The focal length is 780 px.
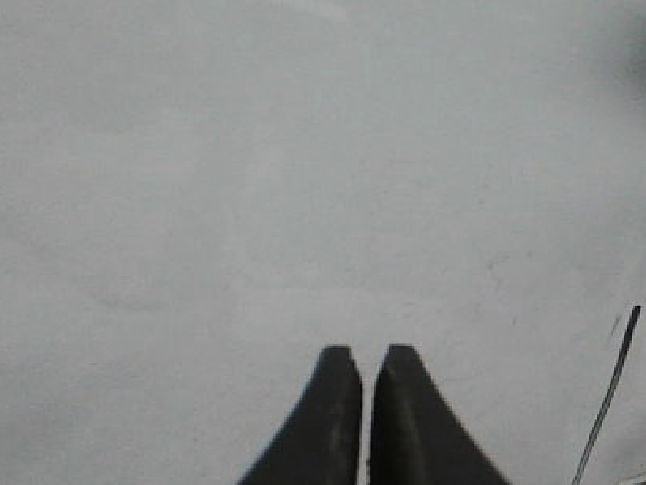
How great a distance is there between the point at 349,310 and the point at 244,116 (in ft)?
0.226

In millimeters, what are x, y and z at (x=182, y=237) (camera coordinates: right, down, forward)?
(-34, -1, 194)

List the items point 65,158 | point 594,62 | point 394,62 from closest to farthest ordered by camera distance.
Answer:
point 65,158
point 394,62
point 594,62

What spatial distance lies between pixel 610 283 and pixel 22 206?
19.0cm

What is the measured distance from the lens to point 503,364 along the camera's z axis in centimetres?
26.3

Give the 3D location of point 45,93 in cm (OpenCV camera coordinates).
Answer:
(-5.8, -3.1, 16.7)

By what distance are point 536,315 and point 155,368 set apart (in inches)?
4.93

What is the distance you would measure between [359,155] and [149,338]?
0.232 ft

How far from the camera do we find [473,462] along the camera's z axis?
83mm

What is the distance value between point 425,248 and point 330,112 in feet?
0.180

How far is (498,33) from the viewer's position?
8.01 inches

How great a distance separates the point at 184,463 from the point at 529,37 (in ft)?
0.500

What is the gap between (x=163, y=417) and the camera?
0.710 ft

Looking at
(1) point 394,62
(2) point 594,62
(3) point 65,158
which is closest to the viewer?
(3) point 65,158

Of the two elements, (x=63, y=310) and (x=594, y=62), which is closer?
(x=63, y=310)

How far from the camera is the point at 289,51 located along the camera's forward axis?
0.183 metres

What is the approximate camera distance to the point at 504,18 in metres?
0.202

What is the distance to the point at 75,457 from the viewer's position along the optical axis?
21.1cm

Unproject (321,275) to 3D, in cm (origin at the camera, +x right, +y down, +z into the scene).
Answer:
(0.0, 0.9, 21.6)

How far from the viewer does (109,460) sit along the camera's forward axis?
0.216m

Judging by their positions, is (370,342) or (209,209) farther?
(370,342)

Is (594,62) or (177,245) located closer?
(177,245)

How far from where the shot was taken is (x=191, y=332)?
208mm
